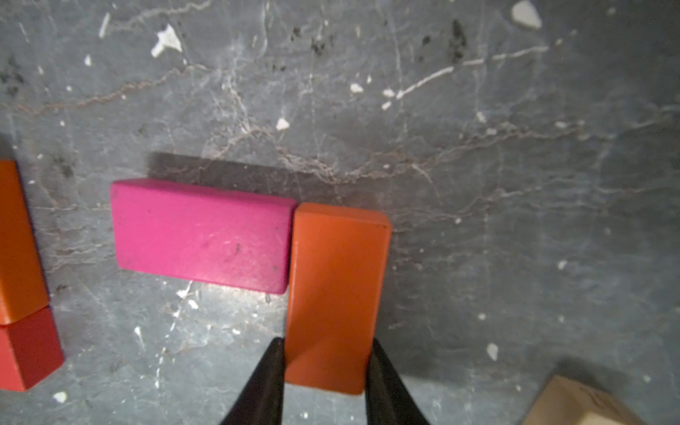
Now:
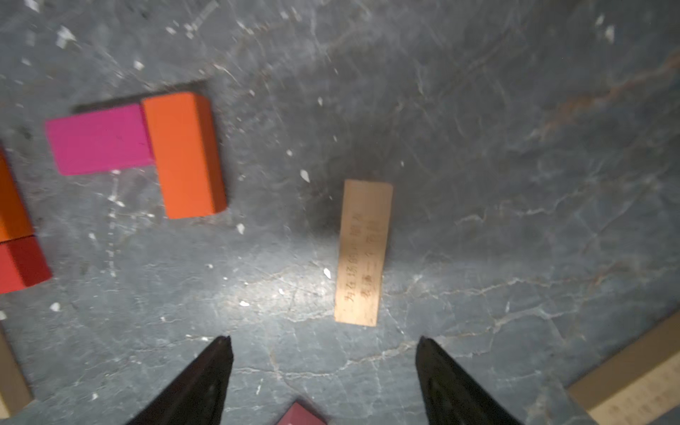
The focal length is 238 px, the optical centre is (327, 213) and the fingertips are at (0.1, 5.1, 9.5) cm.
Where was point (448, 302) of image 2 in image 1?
out of view
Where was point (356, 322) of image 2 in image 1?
out of view
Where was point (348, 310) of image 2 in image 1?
out of view
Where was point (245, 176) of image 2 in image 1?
[401, 326]
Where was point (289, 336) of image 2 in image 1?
out of view
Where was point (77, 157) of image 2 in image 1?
[152, 251]
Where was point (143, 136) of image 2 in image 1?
[280, 257]
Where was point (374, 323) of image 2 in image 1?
out of view
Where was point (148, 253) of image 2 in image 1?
[217, 374]
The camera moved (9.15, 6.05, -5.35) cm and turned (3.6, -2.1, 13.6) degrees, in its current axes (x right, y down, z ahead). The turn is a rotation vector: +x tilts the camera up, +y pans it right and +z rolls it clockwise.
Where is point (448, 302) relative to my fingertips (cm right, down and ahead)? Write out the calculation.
In image 1: out of view, so can't triangulate
Depth ~ 14.8 cm
Right of the camera ~ 7.5 cm
Down from the camera ~ 5.2 cm
From the fingertips = (right, down, depth) - fingertips = (7.5, 5.2, 14.8) - (0.1, 5.1, 9.5) = (7.4, 0.1, 5.3) cm
Is that point where the fingertips would close? no
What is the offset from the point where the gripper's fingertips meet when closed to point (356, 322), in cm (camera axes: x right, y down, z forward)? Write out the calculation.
In image 1: out of view, so can't triangulate
Depth ~ 13.8 cm
Right of the camera ~ 1.7 cm
Down from the camera ~ 5.9 cm
From the fingertips = (right, down, depth) - fingertips = (1.7, 5.9, 13.8) - (0.1, 5.1, 9.5) = (1.6, 0.8, 4.3) cm
Is that point where the fingertips would close? no
